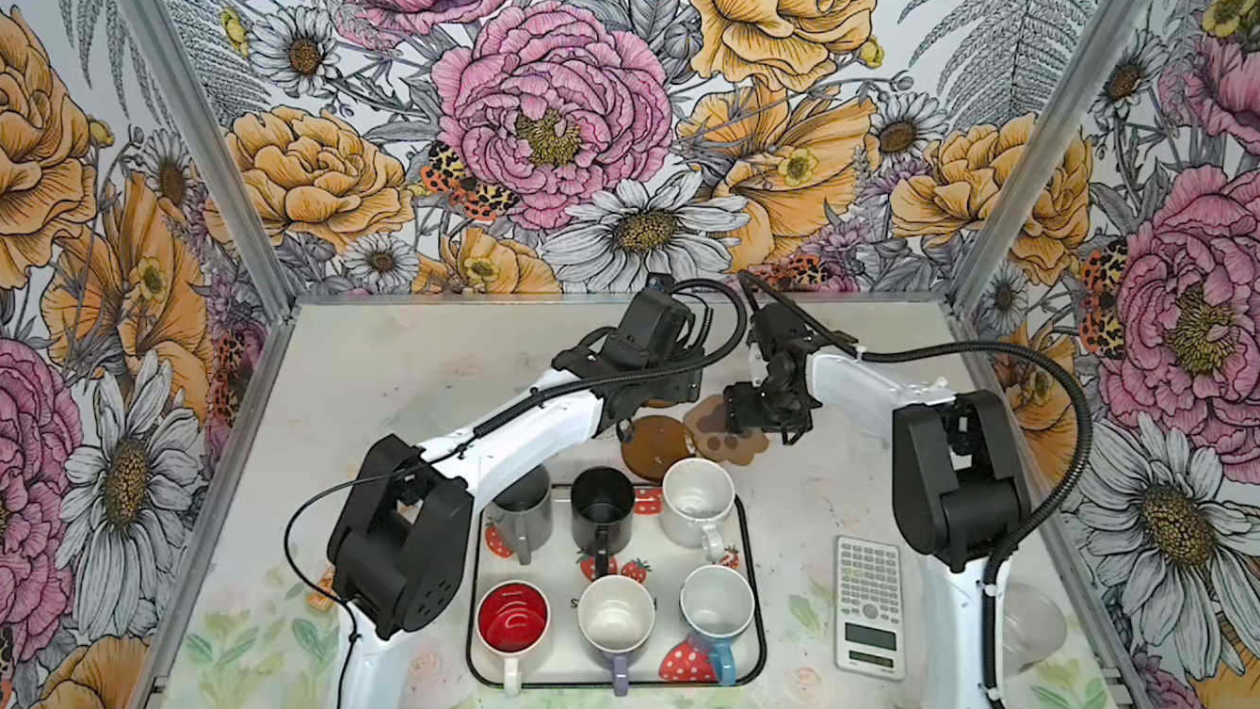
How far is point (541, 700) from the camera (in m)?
0.823
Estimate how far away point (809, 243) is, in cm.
121.7
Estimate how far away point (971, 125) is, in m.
1.043
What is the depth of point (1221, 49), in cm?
77.5
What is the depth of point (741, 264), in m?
1.245
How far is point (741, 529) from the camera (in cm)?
94.9
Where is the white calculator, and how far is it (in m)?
(870, 620), 0.868 m
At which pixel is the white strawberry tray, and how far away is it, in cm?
(654, 607), 80.3 cm
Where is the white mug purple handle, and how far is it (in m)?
(615, 614), 0.878 m
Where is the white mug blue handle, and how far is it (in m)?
(716, 601), 0.865 m
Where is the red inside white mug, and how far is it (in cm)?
(512, 618), 86.0 cm
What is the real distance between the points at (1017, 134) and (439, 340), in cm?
97.7
